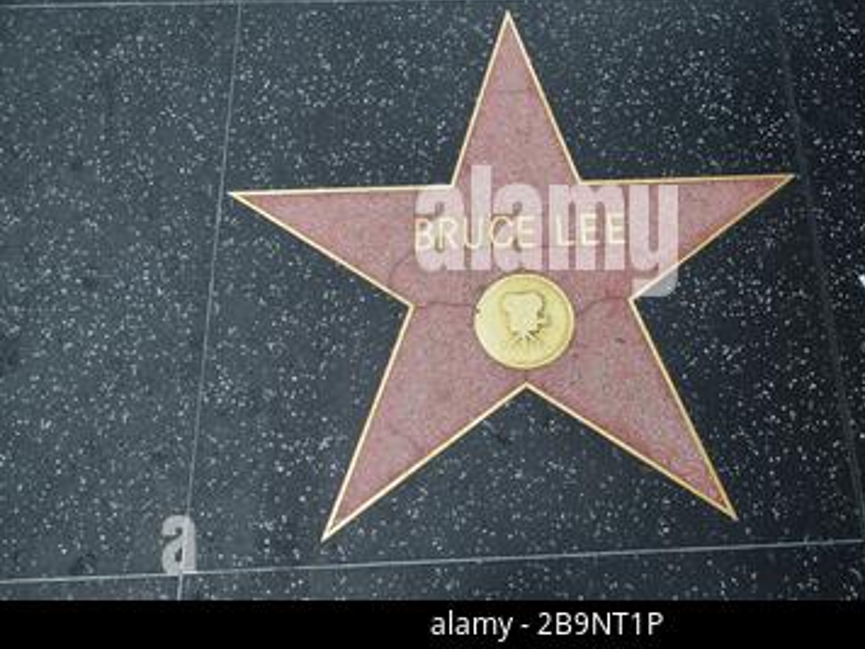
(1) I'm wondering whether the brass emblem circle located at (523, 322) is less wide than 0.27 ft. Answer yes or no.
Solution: No.
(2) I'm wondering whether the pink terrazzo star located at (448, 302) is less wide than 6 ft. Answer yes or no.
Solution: Yes.
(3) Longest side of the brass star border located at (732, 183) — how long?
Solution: 2.8 ft.
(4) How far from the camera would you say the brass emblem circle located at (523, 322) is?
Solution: 8.4 ft.
